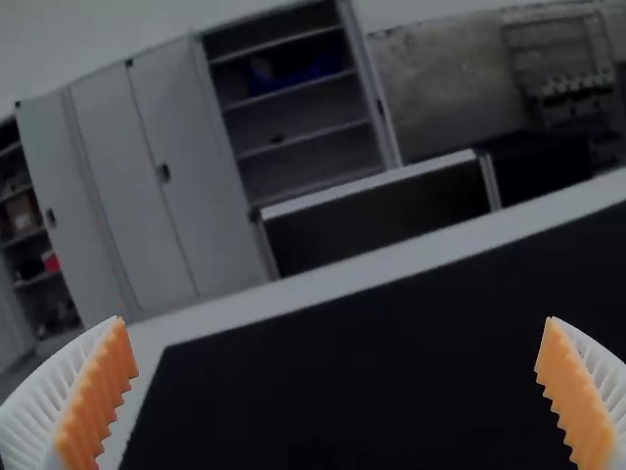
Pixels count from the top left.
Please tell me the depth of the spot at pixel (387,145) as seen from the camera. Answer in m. That's 3.42 metres.
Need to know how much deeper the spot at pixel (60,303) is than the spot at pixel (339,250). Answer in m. 2.25 metres behind.
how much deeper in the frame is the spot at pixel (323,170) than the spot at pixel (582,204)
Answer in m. 2.89 metres farther.
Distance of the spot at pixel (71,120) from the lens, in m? Around 3.32 metres.
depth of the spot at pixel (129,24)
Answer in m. 3.45 metres or so.
